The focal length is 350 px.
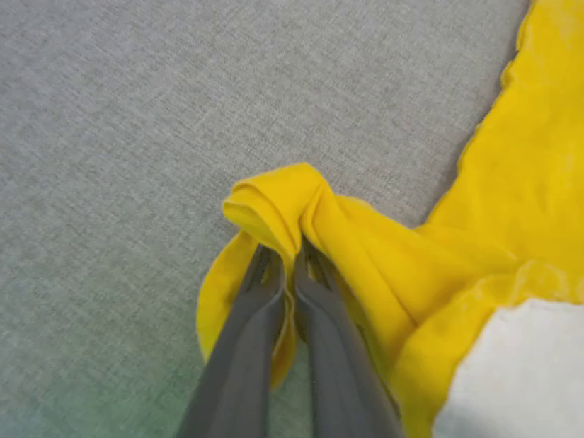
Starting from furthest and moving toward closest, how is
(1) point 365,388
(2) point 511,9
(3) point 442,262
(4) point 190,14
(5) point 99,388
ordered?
(2) point 511,9 > (4) point 190,14 > (3) point 442,262 > (5) point 99,388 > (1) point 365,388

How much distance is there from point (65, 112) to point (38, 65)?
0.023 m

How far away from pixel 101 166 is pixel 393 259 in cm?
9.6

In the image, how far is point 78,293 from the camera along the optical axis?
0.308ft

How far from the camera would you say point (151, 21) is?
128 millimetres

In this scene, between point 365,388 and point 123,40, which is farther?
point 123,40

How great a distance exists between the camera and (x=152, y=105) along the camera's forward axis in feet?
0.381

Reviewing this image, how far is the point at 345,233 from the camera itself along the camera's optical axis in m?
0.104

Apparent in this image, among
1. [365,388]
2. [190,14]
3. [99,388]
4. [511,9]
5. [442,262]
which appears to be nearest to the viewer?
[365,388]

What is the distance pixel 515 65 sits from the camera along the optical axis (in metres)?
0.154

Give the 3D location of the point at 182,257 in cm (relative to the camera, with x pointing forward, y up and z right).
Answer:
(10.1, -1.1, -3.2)

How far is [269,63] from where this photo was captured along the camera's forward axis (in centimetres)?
13.1

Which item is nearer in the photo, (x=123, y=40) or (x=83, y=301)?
(x=83, y=301)

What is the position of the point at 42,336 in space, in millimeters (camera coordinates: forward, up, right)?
(90, -32, -68)

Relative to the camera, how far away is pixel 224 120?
0.119m

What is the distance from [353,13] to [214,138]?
0.088 metres

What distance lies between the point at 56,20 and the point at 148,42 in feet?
0.116

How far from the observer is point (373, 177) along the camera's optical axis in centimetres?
12.2

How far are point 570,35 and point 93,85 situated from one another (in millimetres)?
218

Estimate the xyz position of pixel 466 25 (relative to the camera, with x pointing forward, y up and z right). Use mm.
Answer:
(159, 89, 80)

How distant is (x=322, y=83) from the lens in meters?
0.132

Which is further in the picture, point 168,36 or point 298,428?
point 168,36

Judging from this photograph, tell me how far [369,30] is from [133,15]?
0.096 meters
